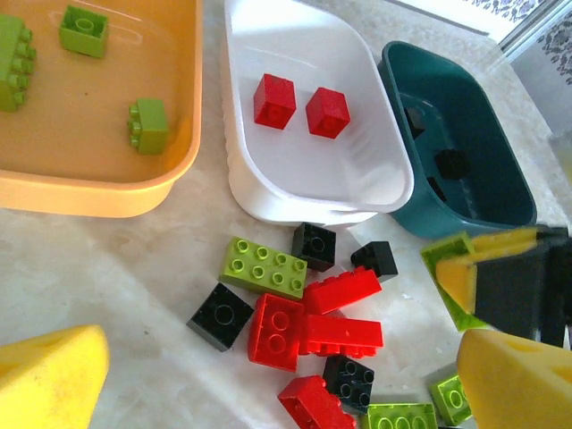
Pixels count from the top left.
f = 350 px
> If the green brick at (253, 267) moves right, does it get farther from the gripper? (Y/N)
N
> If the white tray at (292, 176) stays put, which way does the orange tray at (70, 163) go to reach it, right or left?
right
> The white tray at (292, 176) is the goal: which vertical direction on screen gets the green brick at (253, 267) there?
up
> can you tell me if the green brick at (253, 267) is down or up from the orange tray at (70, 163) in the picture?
down
